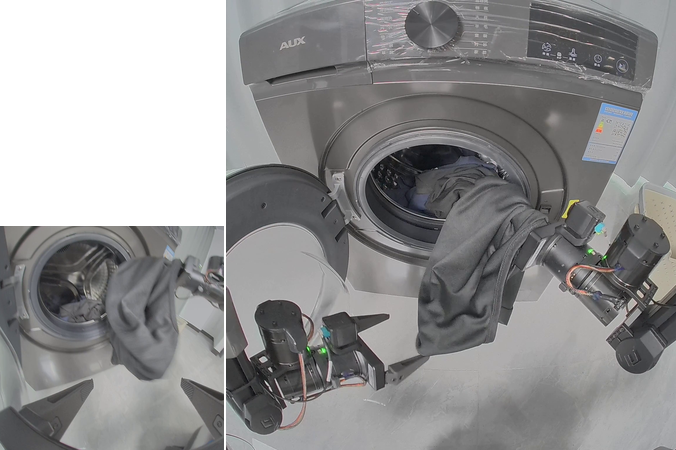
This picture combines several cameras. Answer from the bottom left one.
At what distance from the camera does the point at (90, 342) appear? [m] 0.370 meters
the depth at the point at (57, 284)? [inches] 16.0 inches
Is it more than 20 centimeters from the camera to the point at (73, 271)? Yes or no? yes
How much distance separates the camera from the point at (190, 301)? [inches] 64.0 inches
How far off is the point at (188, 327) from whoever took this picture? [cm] 170.1 centimeters
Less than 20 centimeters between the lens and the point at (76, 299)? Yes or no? no
